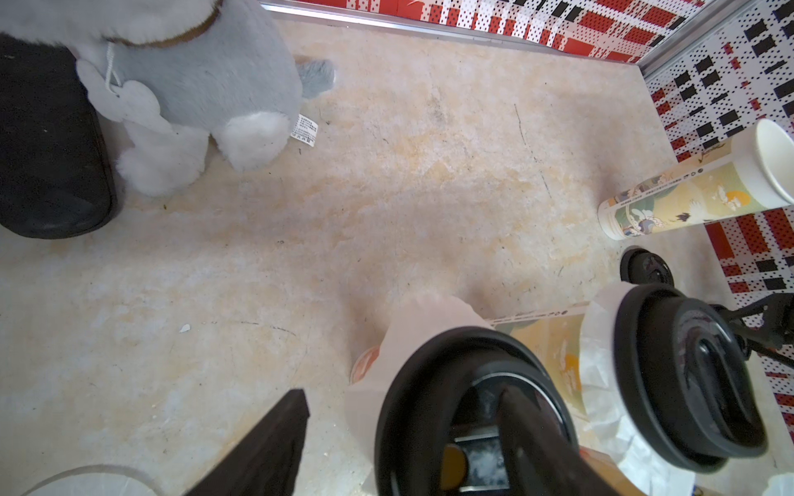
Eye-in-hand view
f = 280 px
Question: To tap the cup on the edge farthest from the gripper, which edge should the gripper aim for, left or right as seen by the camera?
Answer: right

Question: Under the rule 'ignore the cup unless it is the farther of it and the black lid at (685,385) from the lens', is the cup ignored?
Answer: no

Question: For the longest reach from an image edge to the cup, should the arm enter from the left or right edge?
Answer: left

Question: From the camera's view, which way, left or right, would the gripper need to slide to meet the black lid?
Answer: right

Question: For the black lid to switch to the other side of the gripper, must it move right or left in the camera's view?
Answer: left

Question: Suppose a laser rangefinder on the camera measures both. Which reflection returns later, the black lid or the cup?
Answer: the cup

